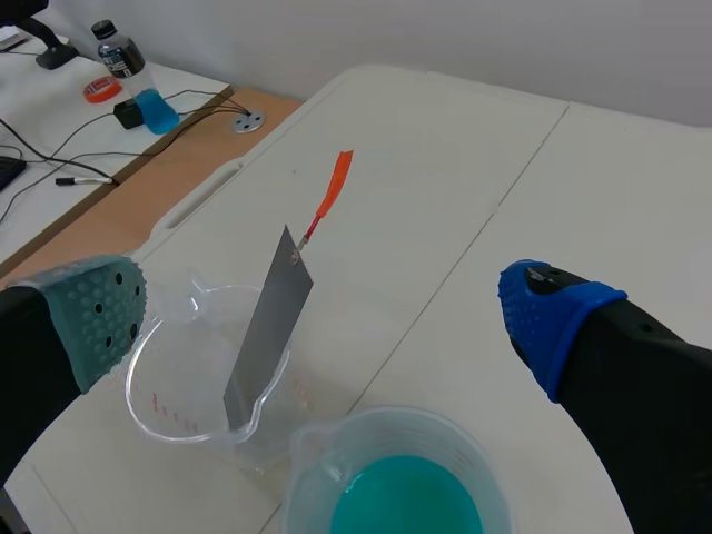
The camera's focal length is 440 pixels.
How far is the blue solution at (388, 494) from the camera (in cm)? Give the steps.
Actual size ≈ 6.7 cm
Opposite edges: (342, 494), (468, 494)
Size in the image = 468 − 342 = 126 px
Depth = focal length × actual size ÷ size in the image = 440 × 6.7 ÷ 126 = 23.4 cm
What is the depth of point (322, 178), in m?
0.434
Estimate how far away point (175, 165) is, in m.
0.868
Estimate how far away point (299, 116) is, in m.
0.499
